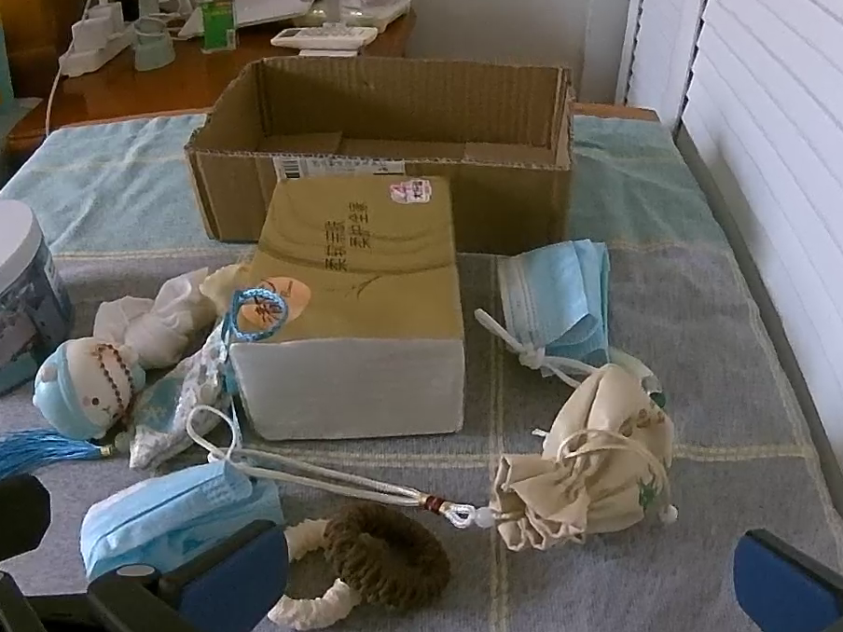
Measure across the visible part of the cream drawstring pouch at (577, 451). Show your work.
Real span ≈ 5.0 cm
Edges: (566, 400), (596, 534)
Span in the image = √((596 - 566)² + (534 - 400)²) = 137 px
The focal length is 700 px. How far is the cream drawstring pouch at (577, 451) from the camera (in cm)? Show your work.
Distance = focal length × real span / span in the image = 700 × 5.0 / 137 = 25.5 cm
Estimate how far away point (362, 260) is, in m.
0.30
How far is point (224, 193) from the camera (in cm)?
37.6
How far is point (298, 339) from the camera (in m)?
0.26
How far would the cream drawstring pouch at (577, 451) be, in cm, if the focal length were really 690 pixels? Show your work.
Distance = focal length × real span / span in the image = 690 × 5.0 / 137 = 25.2 cm
